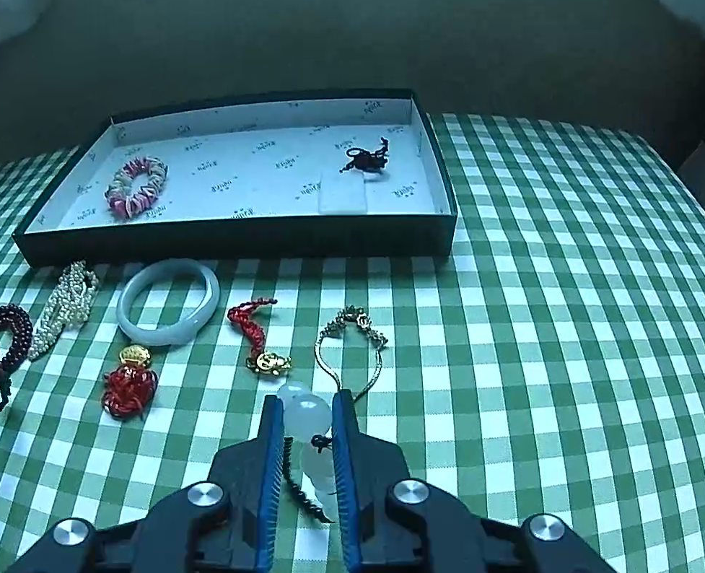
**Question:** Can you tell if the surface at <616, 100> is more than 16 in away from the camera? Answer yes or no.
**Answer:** yes

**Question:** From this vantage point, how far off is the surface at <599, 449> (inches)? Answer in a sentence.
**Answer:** The camera is separated from the surface at <599, 449> by 7.7 in.

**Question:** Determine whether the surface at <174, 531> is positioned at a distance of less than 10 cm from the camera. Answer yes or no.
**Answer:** yes

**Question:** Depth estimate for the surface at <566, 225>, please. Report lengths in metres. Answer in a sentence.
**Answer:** The surface at <566, 225> has a depth from the camera of 0.321 m.

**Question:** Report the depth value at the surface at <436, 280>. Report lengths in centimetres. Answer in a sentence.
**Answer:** From the viewpoint of this photo, the surface at <436, 280> is 28.0 cm away.

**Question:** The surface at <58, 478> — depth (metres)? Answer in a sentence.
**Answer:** Measured from the camera, the surface at <58, 478> is 0.182 m away.

